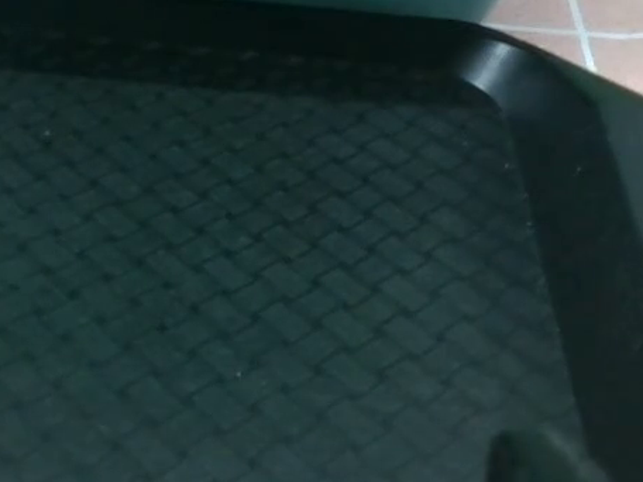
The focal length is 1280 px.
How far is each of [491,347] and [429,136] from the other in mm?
85

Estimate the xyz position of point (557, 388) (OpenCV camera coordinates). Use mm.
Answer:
(53, 33, 296)

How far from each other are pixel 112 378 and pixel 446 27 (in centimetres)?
17.0

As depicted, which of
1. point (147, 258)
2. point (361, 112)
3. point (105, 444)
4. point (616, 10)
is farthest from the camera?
point (616, 10)

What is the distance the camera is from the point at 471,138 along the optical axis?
369 mm

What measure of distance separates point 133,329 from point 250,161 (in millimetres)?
74

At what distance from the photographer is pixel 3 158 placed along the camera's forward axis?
1.102 ft

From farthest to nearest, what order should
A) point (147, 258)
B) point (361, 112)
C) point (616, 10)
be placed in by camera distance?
point (616, 10) > point (361, 112) > point (147, 258)

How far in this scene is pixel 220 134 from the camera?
356 mm

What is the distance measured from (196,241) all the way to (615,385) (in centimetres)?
10.5

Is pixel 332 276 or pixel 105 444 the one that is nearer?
pixel 105 444

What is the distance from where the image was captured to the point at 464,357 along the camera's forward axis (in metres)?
0.300

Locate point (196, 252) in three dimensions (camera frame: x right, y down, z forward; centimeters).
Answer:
(-3.1, 0.3, 31.6)

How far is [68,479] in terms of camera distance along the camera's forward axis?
258mm

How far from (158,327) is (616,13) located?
232 millimetres

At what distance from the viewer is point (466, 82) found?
15.42 inches

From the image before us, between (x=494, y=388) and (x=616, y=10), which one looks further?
(x=616, y=10)

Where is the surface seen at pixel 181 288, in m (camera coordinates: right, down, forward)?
(-0.034, 0.011, 0.306)

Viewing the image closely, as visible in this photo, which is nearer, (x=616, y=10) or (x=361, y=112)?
(x=361, y=112)

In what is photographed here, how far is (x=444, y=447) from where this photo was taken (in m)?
0.279

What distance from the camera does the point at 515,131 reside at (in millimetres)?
373

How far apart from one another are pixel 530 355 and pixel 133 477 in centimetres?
9.9

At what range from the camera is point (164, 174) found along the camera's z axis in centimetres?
33.9
